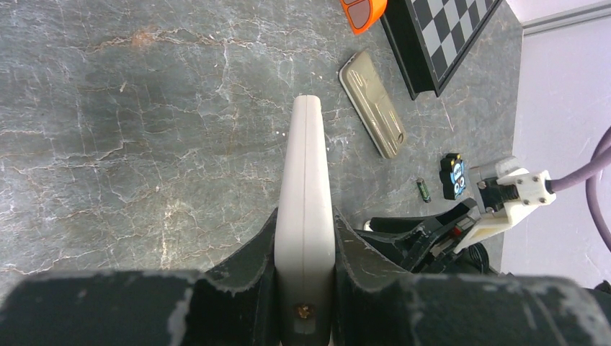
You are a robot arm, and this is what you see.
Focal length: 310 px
1. Which has the lower depth value, the spot at (344,188) or the spot at (200,209)?
the spot at (200,209)
2. Can you estimate how far the spot at (500,34) is from the spot at (481,50)?
roughly 11.8 cm
3. Figure out whether the spot at (585,162) or the spot at (302,28) is nearer the camera.
the spot at (302,28)
4. Which one is farther, camera-wise: the spot at (567,197) or the spot at (481,50)?
the spot at (567,197)
5. How far from the camera would you say the spot at (500,34) is?
roughly 66.7 cm
